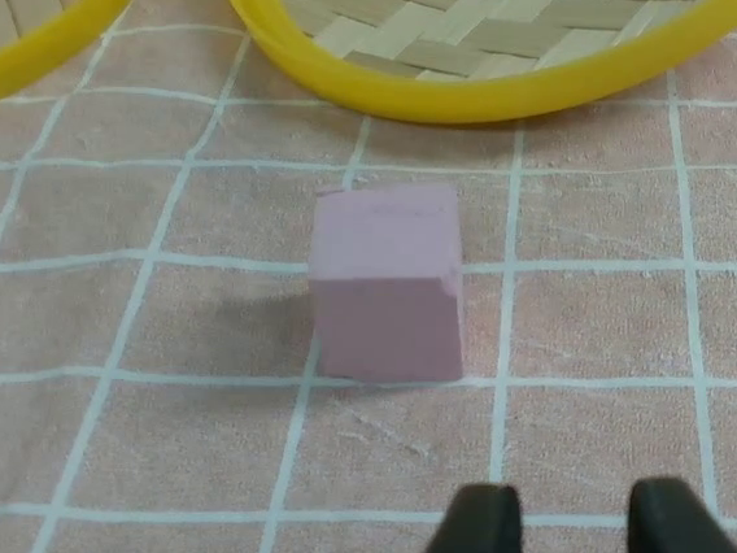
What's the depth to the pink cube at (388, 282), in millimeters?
274 millimeters.
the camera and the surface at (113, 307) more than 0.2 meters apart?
Yes.
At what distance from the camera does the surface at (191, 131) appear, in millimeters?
385 millimeters.
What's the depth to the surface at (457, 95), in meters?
0.359 meters.
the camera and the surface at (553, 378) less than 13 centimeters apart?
No.
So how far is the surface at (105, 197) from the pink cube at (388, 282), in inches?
4.9 inches.
